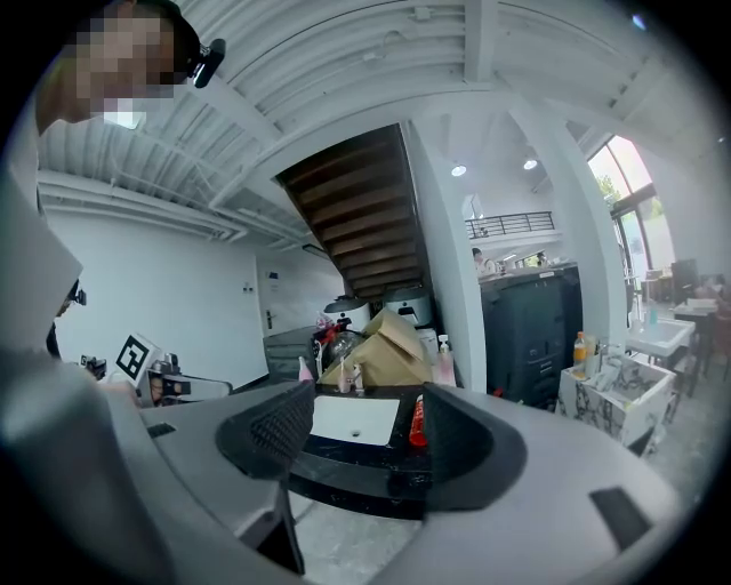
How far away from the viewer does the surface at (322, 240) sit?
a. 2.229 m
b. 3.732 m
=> a.
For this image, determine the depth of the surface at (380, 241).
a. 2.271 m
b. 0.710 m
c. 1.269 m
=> a.
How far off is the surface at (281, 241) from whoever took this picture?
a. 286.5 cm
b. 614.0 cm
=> a.
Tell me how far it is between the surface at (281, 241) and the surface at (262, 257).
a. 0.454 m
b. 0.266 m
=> a.
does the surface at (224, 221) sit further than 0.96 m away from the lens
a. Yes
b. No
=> a.
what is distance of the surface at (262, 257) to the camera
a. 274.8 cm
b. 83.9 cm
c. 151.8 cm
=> a.
